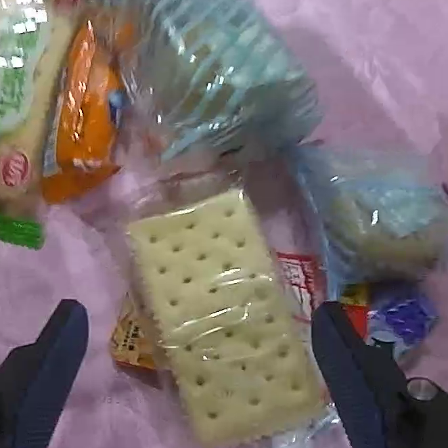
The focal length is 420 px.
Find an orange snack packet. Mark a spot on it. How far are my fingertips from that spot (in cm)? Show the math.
Where the fingertips would meet: pixel (196, 304), depth ≈ 13.1 cm
Orange snack packet: pixel (78, 159), depth ≈ 14.0 cm
Ahead = object depth - fingertip depth = 14.0 - 13.1 = 0.9 cm
Right of the fingertips ≈ -4.1 cm
Down from the fingertips ≈ -4.8 cm
Total distance = √(ahead² + right² + down²) = √(0.9² + (-4.1)² + (-4.8)²) = 6.4 cm
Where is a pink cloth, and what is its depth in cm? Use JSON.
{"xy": [443, 34], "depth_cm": 21.4}
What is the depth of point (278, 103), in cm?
14.1
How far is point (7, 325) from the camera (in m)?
0.14
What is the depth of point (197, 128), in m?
0.13
